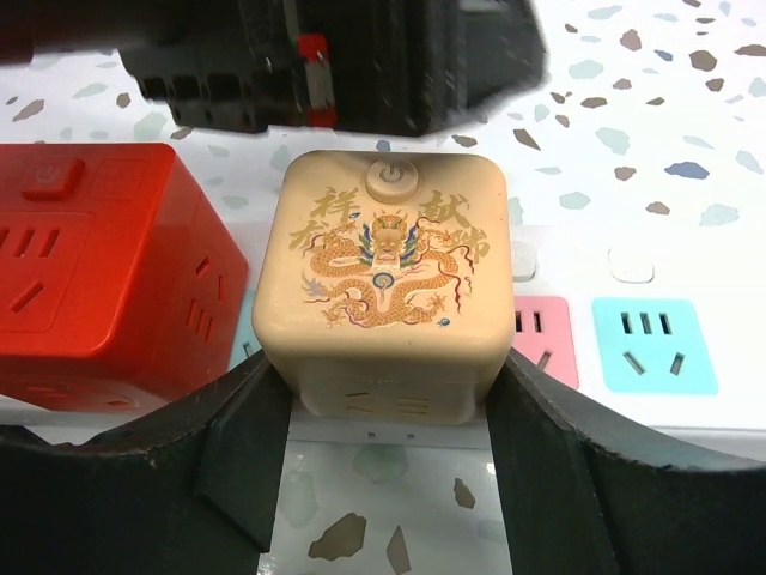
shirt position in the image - Not found
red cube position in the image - (x=109, y=276)
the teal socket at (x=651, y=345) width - 4 cm
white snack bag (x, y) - White snack bag not visible
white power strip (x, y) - (x=575, y=268)
